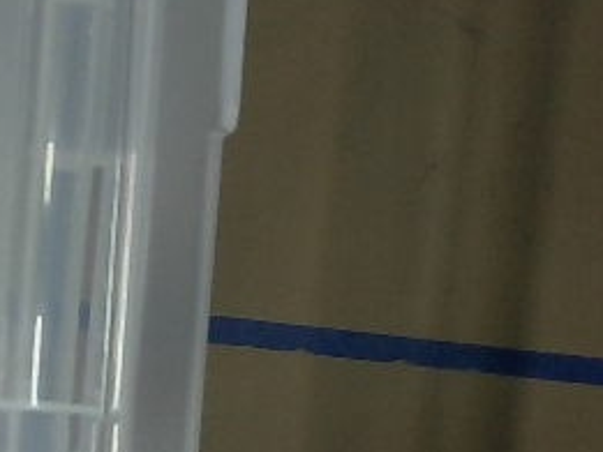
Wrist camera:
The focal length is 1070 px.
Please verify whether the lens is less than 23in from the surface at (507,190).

yep

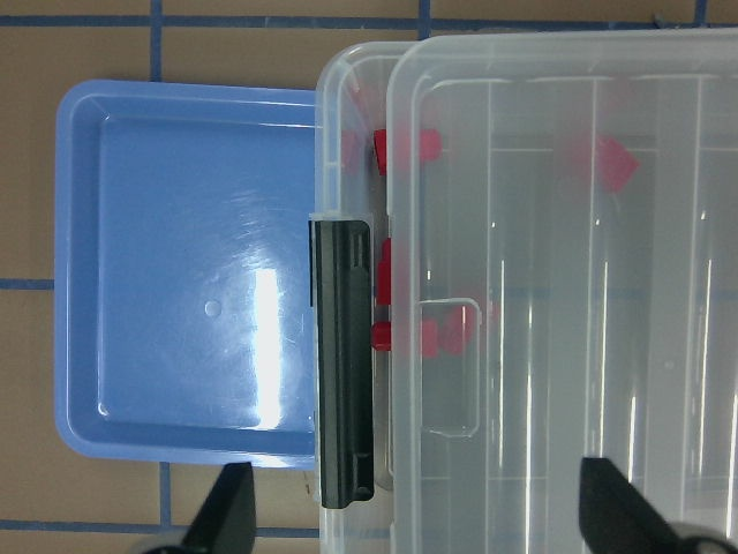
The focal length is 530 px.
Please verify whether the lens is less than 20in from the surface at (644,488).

yep

